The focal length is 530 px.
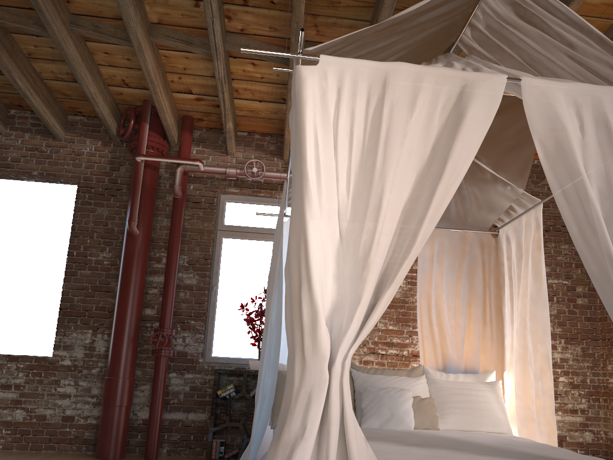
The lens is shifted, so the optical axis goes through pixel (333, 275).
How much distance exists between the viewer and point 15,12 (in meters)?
4.03

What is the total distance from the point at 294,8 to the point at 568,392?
4612 mm

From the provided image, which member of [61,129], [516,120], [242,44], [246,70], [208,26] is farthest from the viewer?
[61,129]

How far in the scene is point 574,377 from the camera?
18.6 ft

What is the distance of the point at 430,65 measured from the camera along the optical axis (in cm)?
223

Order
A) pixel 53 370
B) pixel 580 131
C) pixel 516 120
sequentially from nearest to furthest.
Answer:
pixel 580 131 → pixel 516 120 → pixel 53 370

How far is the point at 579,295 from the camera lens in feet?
19.1

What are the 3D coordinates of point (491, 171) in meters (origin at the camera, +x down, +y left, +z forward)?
(-0.73, -1.11, 3.71)

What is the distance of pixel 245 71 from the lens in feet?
15.3

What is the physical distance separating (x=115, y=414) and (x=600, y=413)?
4901 millimetres

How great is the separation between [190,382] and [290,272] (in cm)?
357

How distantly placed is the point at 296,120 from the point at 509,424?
112 inches

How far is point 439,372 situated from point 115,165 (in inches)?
153

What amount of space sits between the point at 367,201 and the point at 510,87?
1.44 meters

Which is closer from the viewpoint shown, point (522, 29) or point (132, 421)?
point (522, 29)

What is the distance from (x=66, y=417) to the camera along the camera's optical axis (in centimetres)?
501

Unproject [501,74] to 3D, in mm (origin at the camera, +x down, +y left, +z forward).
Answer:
(-829, -694, 2178)

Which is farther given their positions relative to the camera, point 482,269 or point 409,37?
point 482,269

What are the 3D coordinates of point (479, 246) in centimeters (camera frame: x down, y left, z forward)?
(-25, -123, 444)

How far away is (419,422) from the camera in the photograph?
12.0 ft

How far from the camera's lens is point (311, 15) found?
155 inches

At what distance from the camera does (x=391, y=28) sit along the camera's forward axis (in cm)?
232

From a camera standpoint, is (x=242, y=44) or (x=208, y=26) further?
(x=242, y=44)
